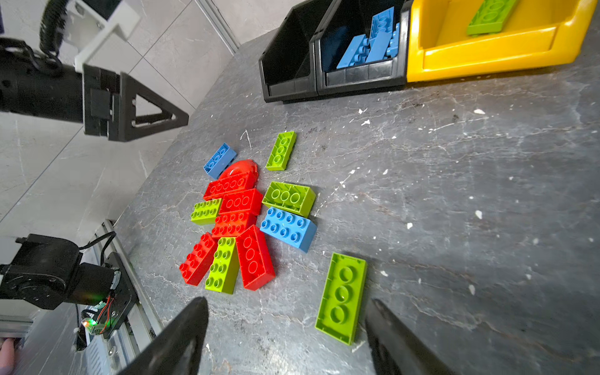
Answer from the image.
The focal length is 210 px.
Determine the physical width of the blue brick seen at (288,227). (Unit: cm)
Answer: 3.1
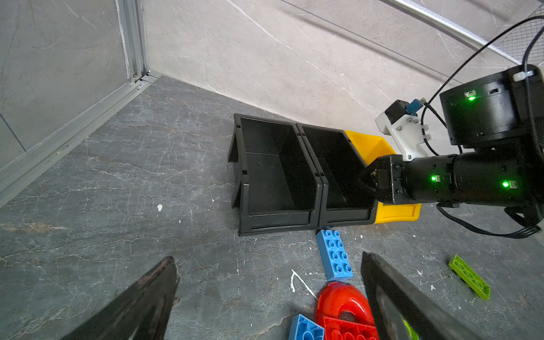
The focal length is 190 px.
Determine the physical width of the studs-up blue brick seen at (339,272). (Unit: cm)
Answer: 3.6
